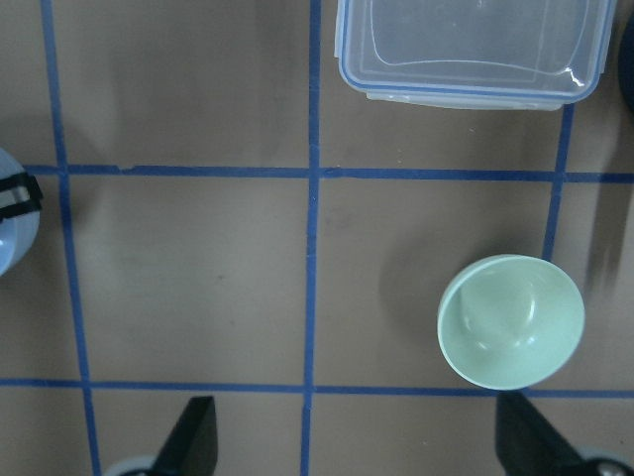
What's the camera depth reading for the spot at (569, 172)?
44.6 cm

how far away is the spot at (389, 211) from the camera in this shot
45.7 cm

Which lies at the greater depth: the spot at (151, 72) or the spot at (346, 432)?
the spot at (346, 432)

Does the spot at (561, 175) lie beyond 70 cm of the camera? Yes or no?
no

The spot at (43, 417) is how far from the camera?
51.9 cm

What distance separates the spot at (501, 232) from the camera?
46.2 cm

